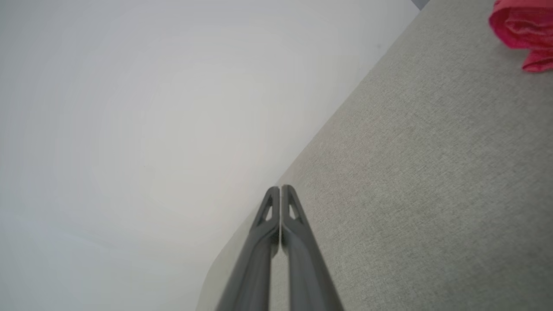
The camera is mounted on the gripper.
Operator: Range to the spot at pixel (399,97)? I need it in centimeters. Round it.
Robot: 25 cm.
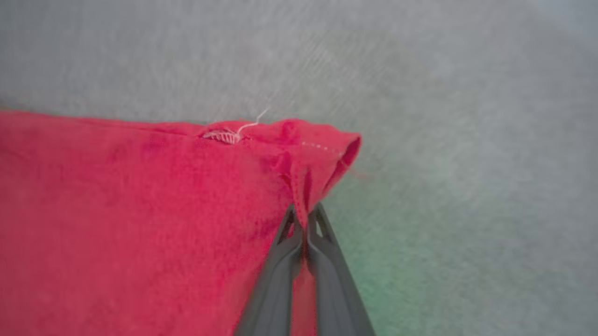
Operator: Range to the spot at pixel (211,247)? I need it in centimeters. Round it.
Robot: 13 cm.
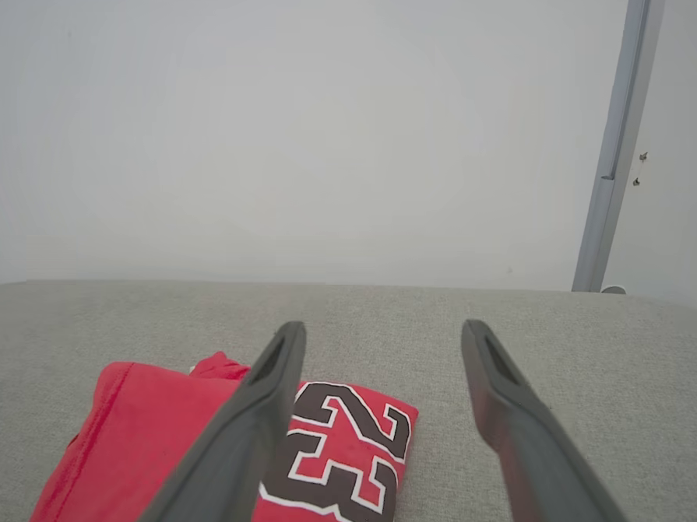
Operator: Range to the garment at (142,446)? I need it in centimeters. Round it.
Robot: 23 cm.
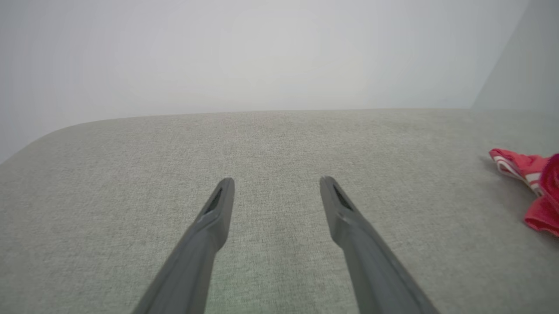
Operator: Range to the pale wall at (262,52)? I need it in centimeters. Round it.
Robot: 47 cm.
